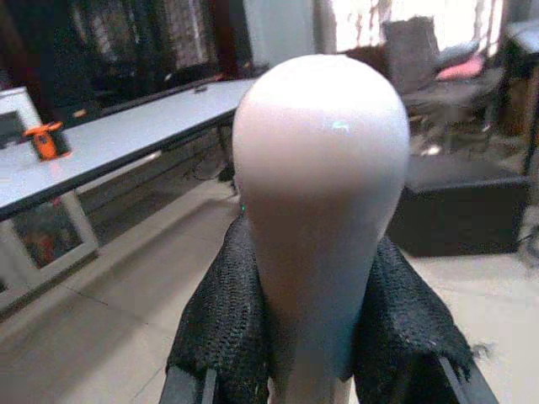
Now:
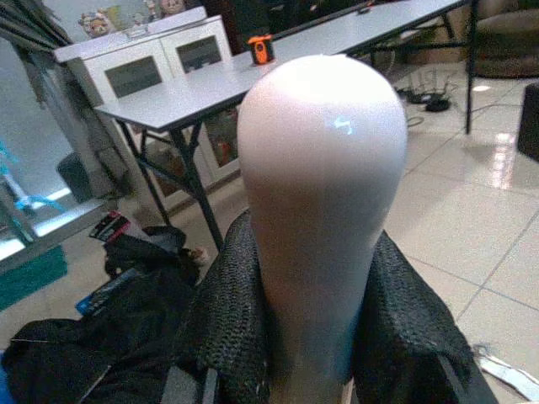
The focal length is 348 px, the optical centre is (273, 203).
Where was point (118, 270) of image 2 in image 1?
out of view
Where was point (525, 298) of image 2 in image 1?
out of view
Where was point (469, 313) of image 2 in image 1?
out of view
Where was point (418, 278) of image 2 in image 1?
on the gripper
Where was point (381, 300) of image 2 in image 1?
on the gripper
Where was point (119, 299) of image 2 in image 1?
out of view
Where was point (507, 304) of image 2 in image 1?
out of view
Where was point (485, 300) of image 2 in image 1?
out of view
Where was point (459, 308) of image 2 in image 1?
out of view
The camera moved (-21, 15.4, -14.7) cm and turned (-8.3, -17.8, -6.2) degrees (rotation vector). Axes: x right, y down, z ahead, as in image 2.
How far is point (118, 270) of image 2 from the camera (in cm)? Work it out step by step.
Same point in image 1: out of view, so can't triangulate
Depth by eye ≈ 104.7 cm
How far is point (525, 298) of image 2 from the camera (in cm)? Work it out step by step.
Same point in image 1: out of view, so can't triangulate
Depth by eye ≈ 91.8 cm
